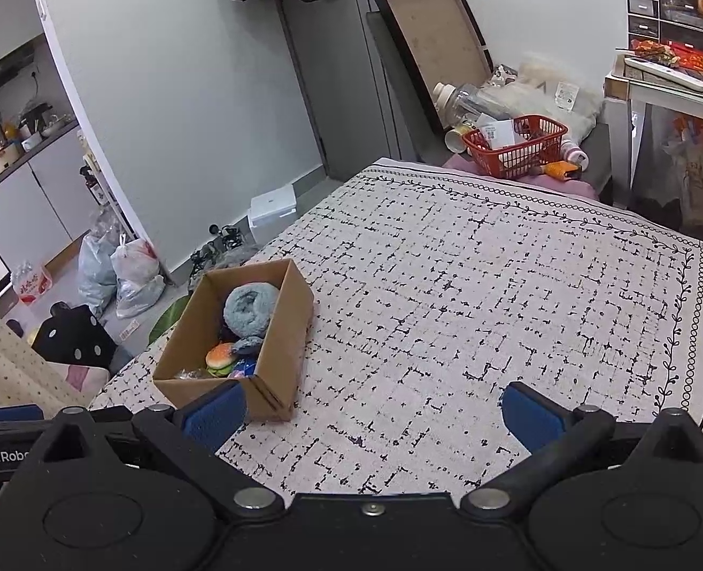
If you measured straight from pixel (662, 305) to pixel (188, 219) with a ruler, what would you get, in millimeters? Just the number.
1547

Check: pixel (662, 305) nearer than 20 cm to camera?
No.

